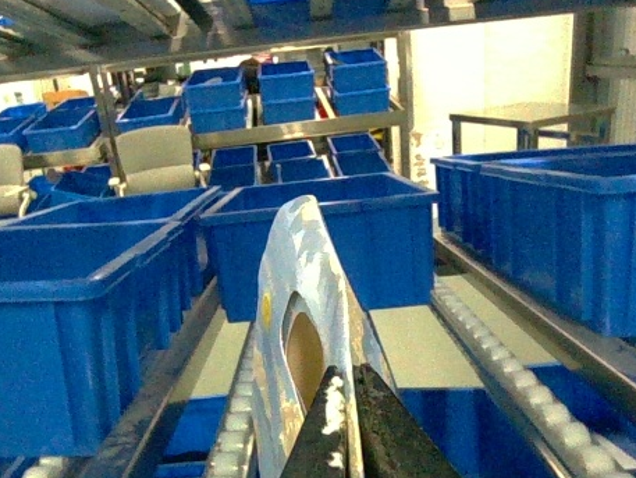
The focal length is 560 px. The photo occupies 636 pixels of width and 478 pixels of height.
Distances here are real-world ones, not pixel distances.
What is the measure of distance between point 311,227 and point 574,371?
0.583 m

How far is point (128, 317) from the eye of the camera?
59.1cm

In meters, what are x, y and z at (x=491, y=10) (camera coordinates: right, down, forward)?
(0.332, -0.438, 1.097)

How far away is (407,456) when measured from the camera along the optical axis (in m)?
0.074

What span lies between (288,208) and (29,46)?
1.148 metres

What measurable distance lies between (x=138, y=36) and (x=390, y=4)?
0.483 meters

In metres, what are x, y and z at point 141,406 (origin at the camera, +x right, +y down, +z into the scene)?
(-0.182, 0.173, 0.565)

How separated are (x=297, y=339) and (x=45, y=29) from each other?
0.998 m

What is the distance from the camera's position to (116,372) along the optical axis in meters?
0.544

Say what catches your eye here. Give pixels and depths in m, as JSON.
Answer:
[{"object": "conveyor", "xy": [517, 368], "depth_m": 0.630}, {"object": "flower gift bag", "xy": [299, 318], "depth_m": 0.139}]

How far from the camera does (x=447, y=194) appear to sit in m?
1.143

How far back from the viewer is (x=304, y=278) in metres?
0.135

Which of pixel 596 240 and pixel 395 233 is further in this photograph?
pixel 395 233

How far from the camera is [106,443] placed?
50.6cm

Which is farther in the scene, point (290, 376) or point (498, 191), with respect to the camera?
point (498, 191)

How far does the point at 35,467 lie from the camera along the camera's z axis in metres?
0.499

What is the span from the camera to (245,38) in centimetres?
109.9

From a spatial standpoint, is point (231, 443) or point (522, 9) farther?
point (522, 9)
